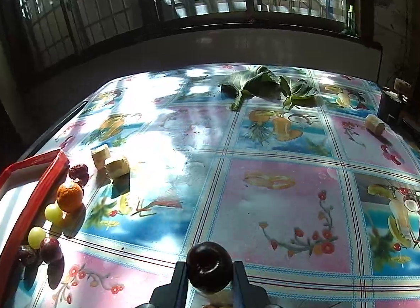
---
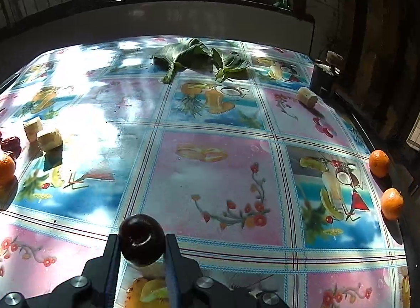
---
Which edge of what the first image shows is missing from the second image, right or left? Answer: Left
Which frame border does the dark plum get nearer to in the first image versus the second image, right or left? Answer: Right
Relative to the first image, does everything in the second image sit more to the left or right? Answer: Left
